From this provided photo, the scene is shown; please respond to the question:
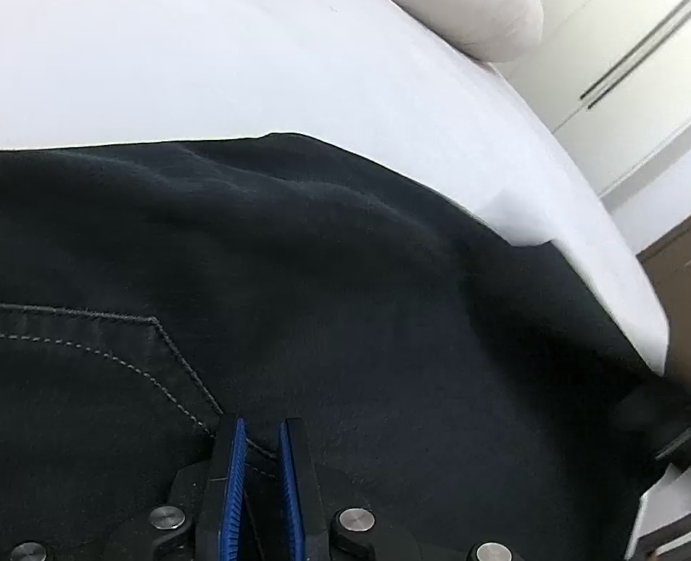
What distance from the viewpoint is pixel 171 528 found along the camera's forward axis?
65mm

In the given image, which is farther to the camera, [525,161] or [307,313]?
[525,161]

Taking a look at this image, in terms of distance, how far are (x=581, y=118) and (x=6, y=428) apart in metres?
2.37

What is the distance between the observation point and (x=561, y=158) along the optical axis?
105.4 cm

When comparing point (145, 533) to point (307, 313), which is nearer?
point (145, 533)

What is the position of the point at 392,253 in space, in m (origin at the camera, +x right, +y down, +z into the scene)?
(0.019, -0.011, 0.182)

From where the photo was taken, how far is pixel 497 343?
199 mm

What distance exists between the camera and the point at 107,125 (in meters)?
0.15

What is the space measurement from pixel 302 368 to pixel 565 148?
2267 millimetres

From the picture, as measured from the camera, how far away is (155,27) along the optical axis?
0.687 feet

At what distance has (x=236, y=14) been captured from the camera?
0.28 m

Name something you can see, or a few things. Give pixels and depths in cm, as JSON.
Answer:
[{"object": "white bed", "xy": [54, 33], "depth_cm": 15.6}]

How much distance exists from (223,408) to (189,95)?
0.504 ft

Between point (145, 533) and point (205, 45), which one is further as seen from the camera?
point (205, 45)

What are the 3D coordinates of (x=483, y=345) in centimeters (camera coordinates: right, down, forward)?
(6.3, 2.8, 19.3)

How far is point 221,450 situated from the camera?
0.09m

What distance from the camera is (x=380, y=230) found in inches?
7.09

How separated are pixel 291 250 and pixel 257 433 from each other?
6.3 cm
